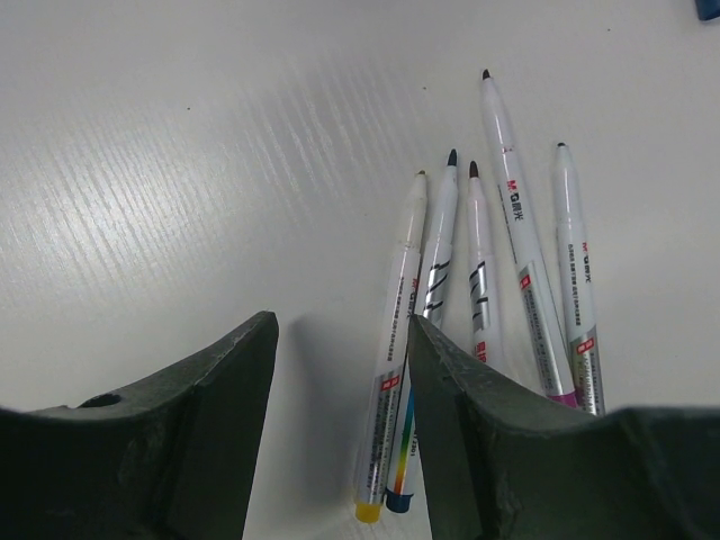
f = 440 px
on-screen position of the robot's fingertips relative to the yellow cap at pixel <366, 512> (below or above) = above
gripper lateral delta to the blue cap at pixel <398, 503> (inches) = right 0.5
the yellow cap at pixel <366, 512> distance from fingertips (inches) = 2.7
